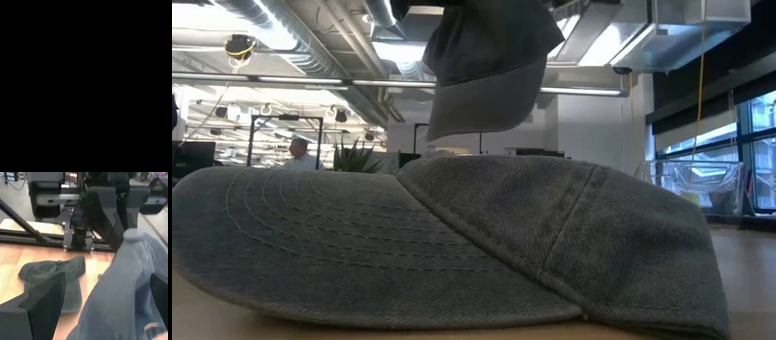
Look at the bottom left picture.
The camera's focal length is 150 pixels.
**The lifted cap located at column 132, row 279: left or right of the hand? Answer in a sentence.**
Horizontally, the lifted cap located at column 132, row 279 is offset from the gripper to the right.

